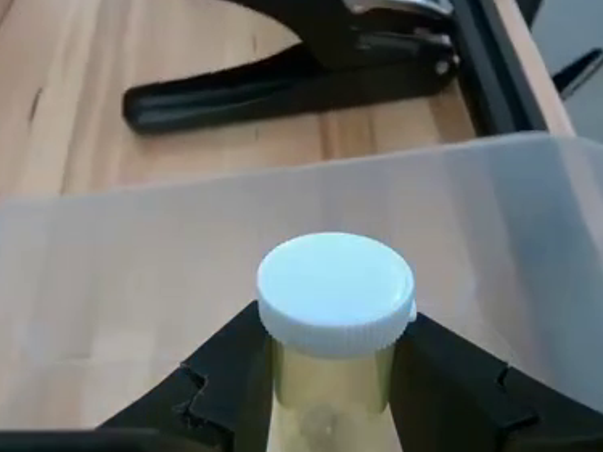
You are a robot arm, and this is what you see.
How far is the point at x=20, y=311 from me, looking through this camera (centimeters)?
18.9 centimeters

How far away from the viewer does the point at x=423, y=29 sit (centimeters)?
20.7 centimeters

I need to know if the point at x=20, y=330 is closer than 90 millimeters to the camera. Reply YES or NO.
NO

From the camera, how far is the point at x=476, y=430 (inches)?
2.6 inches

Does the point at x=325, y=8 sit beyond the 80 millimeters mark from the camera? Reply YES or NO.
YES

